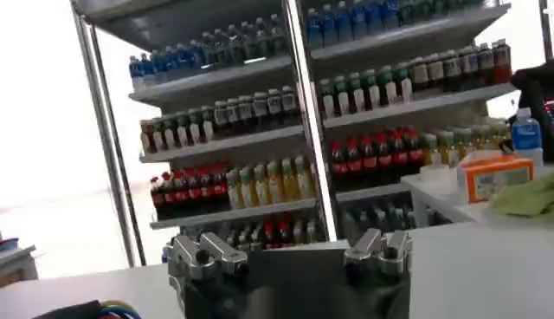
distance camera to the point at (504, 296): 0.37 meters
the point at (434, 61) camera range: 1.31 meters
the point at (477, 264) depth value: 0.45 meters
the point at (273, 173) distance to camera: 1.44 meters
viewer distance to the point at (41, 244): 2.44 meters
